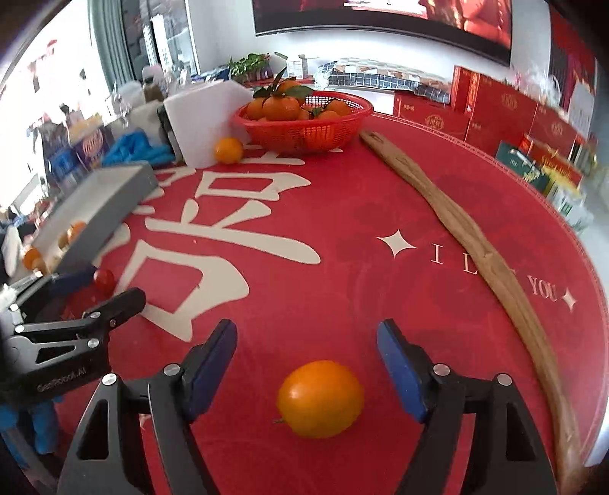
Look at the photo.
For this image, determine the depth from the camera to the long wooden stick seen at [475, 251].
It's 5.6in away.
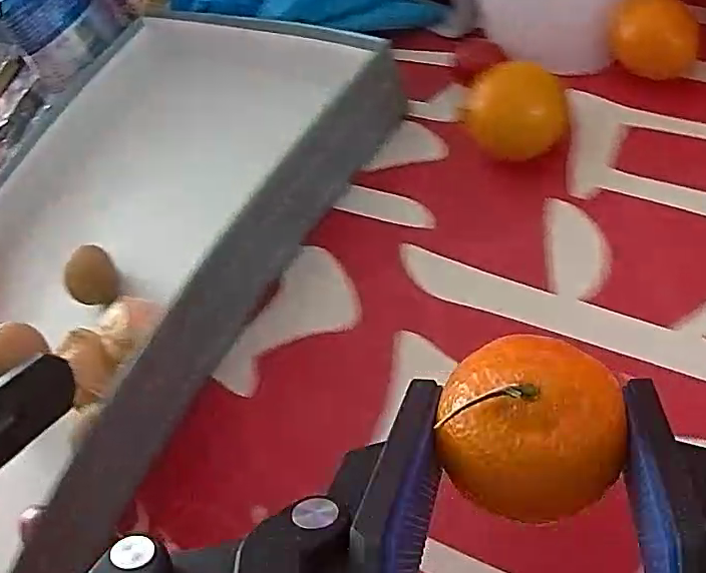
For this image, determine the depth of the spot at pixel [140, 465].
It's 8.1in away.
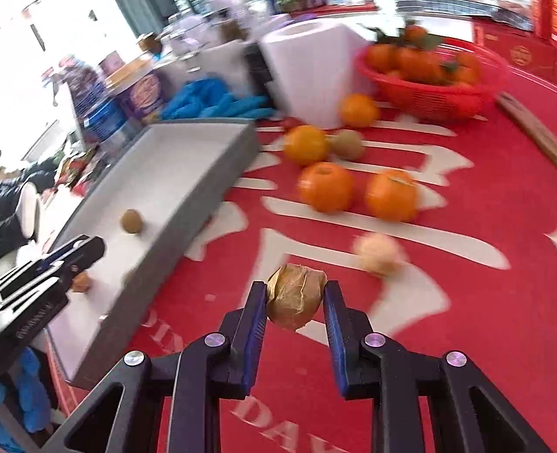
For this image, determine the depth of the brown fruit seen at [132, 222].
It's 9.4in away.
